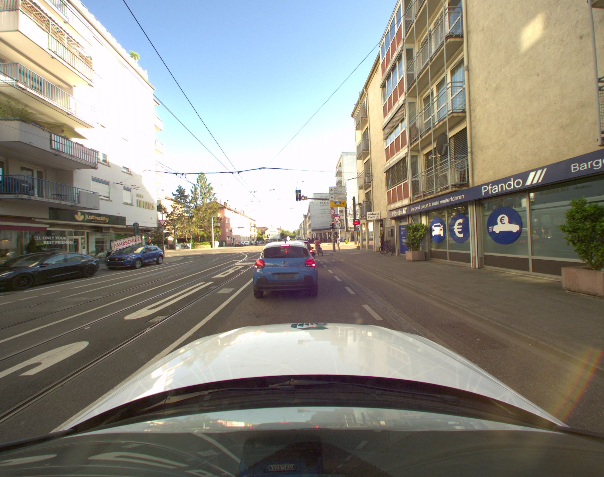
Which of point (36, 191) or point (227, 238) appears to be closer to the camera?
point (36, 191)

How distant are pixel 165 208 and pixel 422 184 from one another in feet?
213

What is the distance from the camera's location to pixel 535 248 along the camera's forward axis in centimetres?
635

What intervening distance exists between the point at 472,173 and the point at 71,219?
74.9ft

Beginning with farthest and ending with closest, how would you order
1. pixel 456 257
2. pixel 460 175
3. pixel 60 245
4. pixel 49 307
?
pixel 60 245
pixel 456 257
pixel 460 175
pixel 49 307

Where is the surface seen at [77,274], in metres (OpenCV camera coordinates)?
(-11.64, 1.86, 11.48)

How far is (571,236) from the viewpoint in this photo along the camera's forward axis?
464cm

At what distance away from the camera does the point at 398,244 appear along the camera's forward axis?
14.7 m

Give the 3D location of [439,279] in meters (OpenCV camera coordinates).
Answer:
(4.02, 1.26, 6.79)

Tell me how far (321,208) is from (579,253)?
231ft

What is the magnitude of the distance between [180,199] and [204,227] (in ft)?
31.1

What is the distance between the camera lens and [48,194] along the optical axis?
48.3ft

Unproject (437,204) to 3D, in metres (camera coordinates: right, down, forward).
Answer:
(5.59, -1.37, 9.64)

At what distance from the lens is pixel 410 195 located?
38.2ft

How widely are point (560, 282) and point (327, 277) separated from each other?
6.12m

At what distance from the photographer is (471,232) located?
27.3 ft

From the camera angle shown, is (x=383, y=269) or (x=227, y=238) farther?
(x=227, y=238)

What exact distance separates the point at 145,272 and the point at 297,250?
11.4m

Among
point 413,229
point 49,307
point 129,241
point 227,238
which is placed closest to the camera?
point 49,307

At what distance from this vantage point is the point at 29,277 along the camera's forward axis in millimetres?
9368

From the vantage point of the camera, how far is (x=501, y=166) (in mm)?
7153

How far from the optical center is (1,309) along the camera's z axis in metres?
5.90

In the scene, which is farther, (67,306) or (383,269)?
(383,269)
